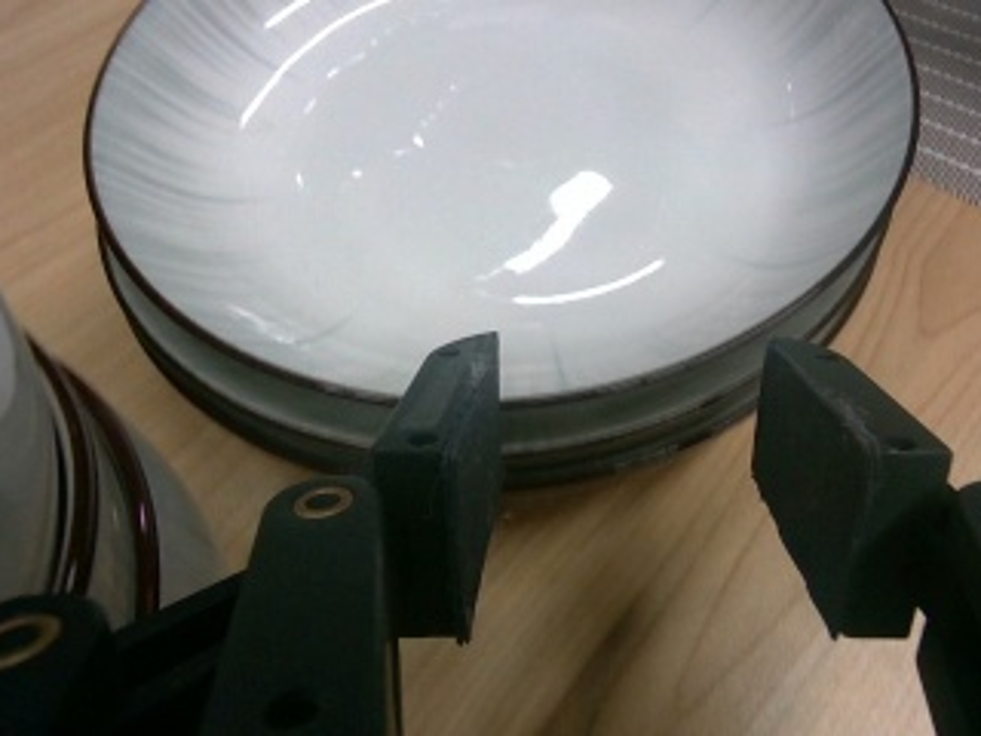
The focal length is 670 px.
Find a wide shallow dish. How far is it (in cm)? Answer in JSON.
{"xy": [590, 176], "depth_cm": 17.9}
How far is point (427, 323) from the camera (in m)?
0.160
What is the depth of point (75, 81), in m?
0.234
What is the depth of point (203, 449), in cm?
15.5
